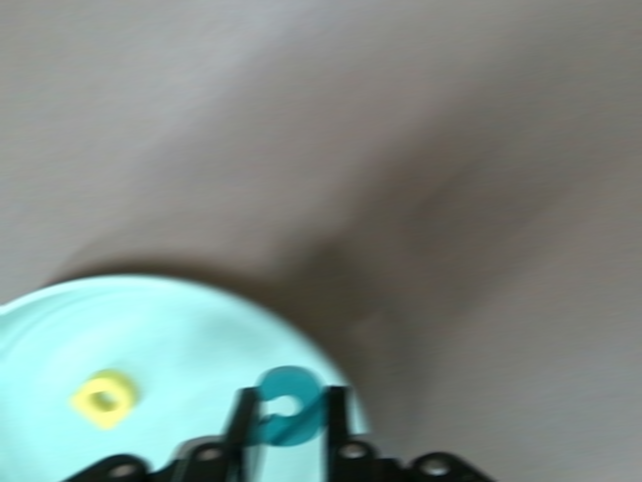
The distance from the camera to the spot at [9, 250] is 208mm.
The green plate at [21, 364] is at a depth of 215mm.
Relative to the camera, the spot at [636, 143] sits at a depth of 202mm.
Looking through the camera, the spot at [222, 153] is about 198mm away.
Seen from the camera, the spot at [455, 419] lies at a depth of 244mm.
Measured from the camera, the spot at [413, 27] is 185mm away.
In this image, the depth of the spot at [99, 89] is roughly 188mm.
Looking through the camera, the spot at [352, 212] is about 208mm away.
